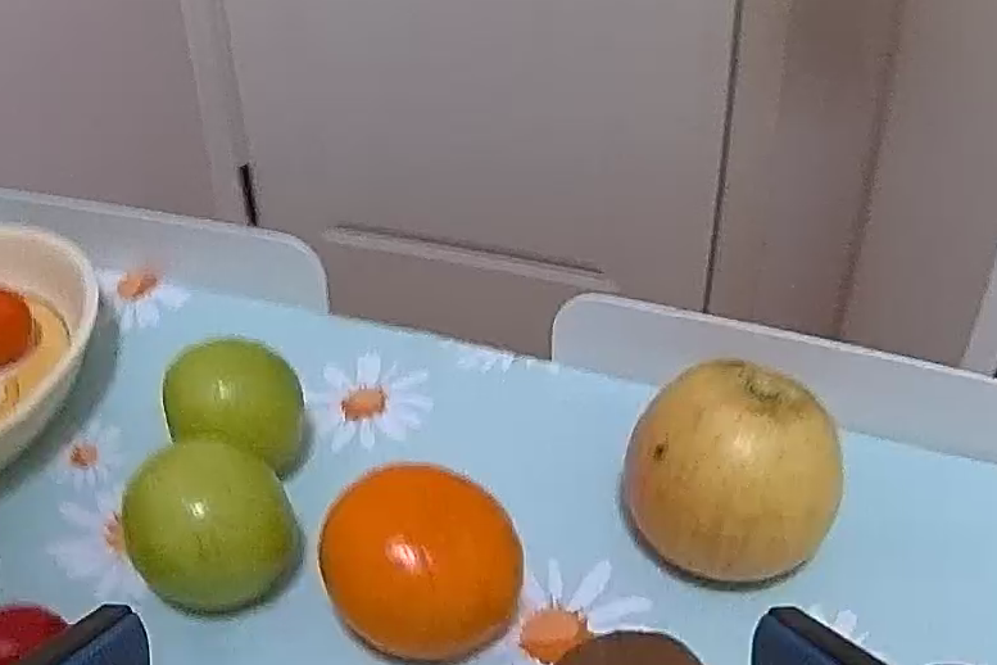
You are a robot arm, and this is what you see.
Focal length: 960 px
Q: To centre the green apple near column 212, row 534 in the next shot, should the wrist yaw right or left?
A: Left.
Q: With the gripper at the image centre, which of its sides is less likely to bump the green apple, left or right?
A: Right.
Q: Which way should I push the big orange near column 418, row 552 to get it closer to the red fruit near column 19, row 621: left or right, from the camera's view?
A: Left.
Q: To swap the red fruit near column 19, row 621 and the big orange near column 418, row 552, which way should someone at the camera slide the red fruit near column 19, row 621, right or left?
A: Right.
